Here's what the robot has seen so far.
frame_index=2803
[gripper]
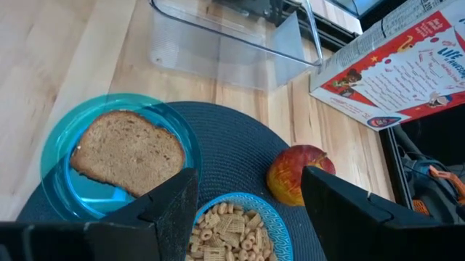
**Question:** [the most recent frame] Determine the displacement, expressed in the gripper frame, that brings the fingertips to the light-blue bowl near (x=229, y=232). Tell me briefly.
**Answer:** 1 centimeter left, 12 centimeters down and 9 centimeters forward, relative to the hand.

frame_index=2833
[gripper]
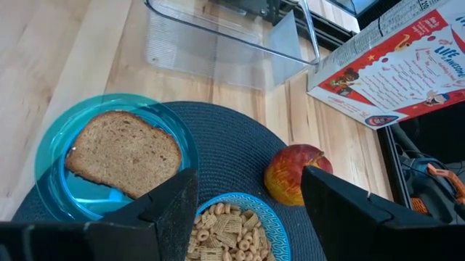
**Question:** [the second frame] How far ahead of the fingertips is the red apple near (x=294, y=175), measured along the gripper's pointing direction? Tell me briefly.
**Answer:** Close to 14 centimeters.

